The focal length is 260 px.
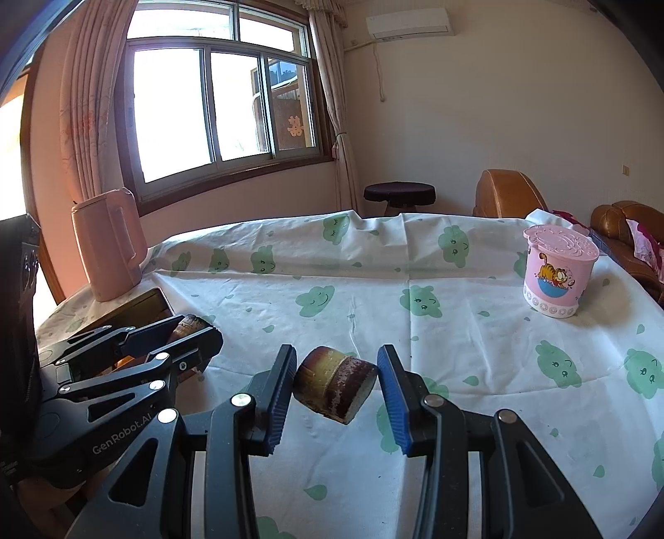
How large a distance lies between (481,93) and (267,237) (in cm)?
234.5

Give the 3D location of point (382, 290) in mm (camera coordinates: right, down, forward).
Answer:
(58, 6, 309)

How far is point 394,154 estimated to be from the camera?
2169 mm

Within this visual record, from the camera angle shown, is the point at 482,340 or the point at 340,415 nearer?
the point at 340,415

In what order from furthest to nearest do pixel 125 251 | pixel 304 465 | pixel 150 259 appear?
pixel 150 259 > pixel 125 251 > pixel 304 465

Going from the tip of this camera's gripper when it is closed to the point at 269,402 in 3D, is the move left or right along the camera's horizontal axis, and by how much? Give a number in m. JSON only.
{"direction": "left", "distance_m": 0.023}

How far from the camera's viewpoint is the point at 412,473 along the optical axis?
4.68 inches

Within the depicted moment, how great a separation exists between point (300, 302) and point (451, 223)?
243 millimetres

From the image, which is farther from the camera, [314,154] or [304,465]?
[314,154]

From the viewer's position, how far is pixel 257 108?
4.902 feet

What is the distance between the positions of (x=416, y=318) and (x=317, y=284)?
0.143m

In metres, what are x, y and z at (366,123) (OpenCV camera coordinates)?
(0.313, -1.597, 2.135)

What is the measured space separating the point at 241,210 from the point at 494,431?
165.7 centimetres

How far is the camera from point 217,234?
0.436 metres

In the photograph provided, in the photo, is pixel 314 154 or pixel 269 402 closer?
pixel 269 402

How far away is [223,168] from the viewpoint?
1.359m

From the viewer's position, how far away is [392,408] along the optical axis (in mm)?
88

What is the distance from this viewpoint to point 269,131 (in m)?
1.601

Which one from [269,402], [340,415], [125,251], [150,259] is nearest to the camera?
[269,402]

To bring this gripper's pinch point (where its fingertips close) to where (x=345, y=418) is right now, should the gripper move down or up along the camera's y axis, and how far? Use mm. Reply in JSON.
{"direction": "down", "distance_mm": 23}

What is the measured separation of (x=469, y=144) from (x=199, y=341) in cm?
243.1

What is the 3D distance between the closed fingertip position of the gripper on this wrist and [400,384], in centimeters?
4.9

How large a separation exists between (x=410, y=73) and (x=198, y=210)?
216.3 centimetres

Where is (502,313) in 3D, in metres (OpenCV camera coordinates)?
(0.187, 0.031, 0.238)

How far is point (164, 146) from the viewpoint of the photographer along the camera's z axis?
101.0 centimetres

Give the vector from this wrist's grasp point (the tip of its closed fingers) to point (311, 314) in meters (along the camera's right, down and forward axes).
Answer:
(-0.027, -0.004, 0.154)

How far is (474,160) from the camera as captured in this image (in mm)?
1815
